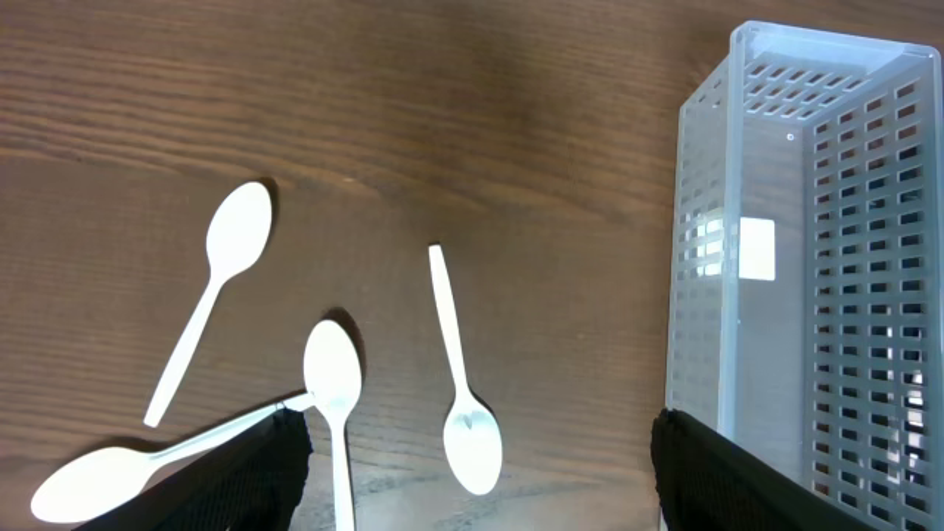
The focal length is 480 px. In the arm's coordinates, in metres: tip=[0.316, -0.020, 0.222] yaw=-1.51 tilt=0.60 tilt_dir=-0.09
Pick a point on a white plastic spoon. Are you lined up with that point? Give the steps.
White plastic spoon: at (103, 478)
Spot straight below the gripper: (437, 362)
Error right in the image ≈ -0.207 m
Error up in the image ≈ -0.073 m
Image right, in the arm's axes = (cos(yaw), sin(yaw)) = (cos(-1.51), sin(-1.51)) = (0.061, -0.998)
Image up, in the arm's axes = (-sin(yaw), cos(yaw)) = (0.998, 0.061)
Move = error right × image right + error up × image up = -0.207 × (0.061, -0.998) + (-0.073) × (0.998, 0.061) = (-0.085, 0.202) m
Goal = tip + move = (0.316, -0.020) + (-0.085, 0.202) = (0.231, 0.182) m
Length of the move = √((-0.085)² + 0.202²) = 0.219 m
Lined up (within 0.02 m)? 0.219 ≥ 0.02, so no
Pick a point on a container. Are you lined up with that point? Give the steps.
Container: at (804, 368)
Spot straight below the gripper: (437, 362)
Error right in the image ≈ 0.265 m
Error up in the image ≈ -0.003 m
Image right, in the arm's axes = (cos(yaw), sin(yaw)) = (cos(-1.51), sin(-1.51)) = (0.061, -0.998)
Image up, in the arm's axes = (-sin(yaw), cos(yaw)) = (0.998, 0.061)
Move = error right × image right + error up × image up = 0.265 × (0.061, -0.998) + (-0.003) × (0.998, 0.061) = (0.013, -0.265) m
Goal = tip + move = (0.316, -0.020) + (0.013, -0.265) = (0.329, -0.285) m
Length of the move = √(0.013² + (-0.265)²) = 0.265 m
Lined up (within 0.02 m)? 0.265 ≥ 0.02, so no
